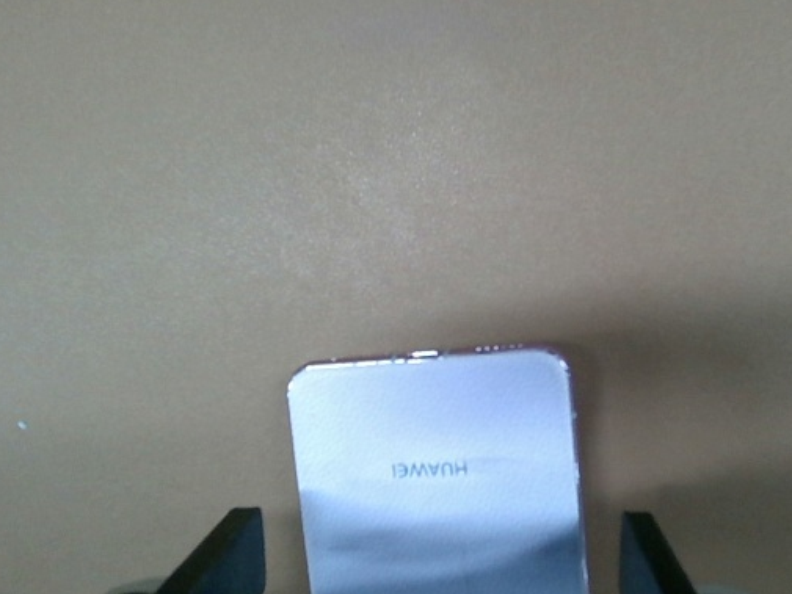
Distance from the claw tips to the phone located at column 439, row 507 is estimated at 0.013 metres.
